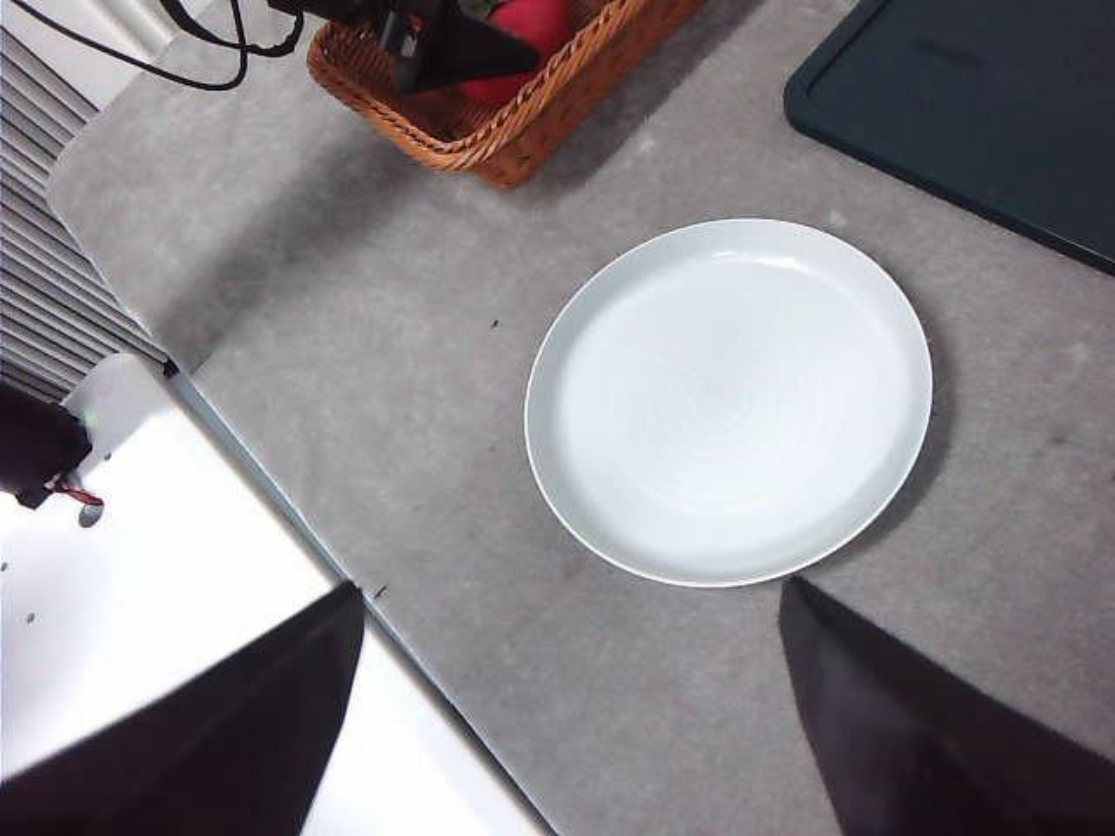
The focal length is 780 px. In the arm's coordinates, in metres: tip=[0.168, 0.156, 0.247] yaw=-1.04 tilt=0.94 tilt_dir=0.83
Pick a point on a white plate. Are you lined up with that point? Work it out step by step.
White plate: at (729, 392)
Spot straight below the gripper: (786, 756)
Error right in the picture ≈ -0.005 m
Error up in the picture ≈ 0.158 m
Picture right, in the arm's axes = (cos(yaw), sin(yaw)) = (cos(-1.04), sin(-1.04)) = (0.506, -0.862)
Picture up, in the arm's axes = (-sin(yaw), cos(yaw)) = (0.862, 0.506)
Move = error right × picture right + error up × picture up = -0.005 × (0.506, -0.862) + 0.158 × (0.862, 0.506) = (0.134, 0.084) m
Target = tip + move = (0.168, 0.156) + (0.134, 0.084) = (0.302, 0.240) m
Distance to move = √(0.134² + 0.084²) = 0.158 m
Lined up (within 0.02 m)? 0.158 ≥ 0.02, so no
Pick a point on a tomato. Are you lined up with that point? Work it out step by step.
Tomato: at (544, 33)
Spot straight below the gripper: (786, 756)
Error right in the picture ≈ -0.075 m
Error up in the picture ≈ 0.366 m
Picture right, in the arm's axes = (cos(yaw), sin(yaw)) = (cos(-1.04), sin(-1.04)) = (0.506, -0.862)
Picture up, in the arm's axes = (-sin(yaw), cos(yaw)) = (0.862, 0.506)
Move = error right × picture right + error up × picture up = -0.075 × (0.506, -0.862) + 0.366 × (0.862, 0.506) = (0.278, 0.250) m
Target = tip + move = (0.168, 0.156) + (0.278, 0.250) = (0.446, 0.406) m
Distance to move = √(0.278² + 0.250²) = 0.374 m
Lined up (within 0.02 m)? 0.374 ≥ 0.02, so no
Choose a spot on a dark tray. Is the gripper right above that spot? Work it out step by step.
Dark tray: at (981, 100)
Spot straight below the gripper: (786, 756)
Error right in the picture ≈ 0.133 m
Error up in the picture ≈ 0.290 m
Picture right, in the arm's axes = (cos(yaw), sin(yaw)) = (cos(-1.04), sin(-1.04)) = (0.506, -0.862)
Picture up, in the arm's axes = (-sin(yaw), cos(yaw)) = (0.862, 0.506)
Move = error right × picture right + error up × picture up = 0.133 × (0.506, -0.862) + 0.290 × (0.862, 0.506) = (0.317, 0.032) m
Target = tip + move = (0.168, 0.156) + (0.317, 0.032) = (0.485, 0.188) m
Distance to move = √(0.317² + 0.032²) = 0.319 m
Lined up (within 0.02 m)? 0.319 ≥ 0.02, so no
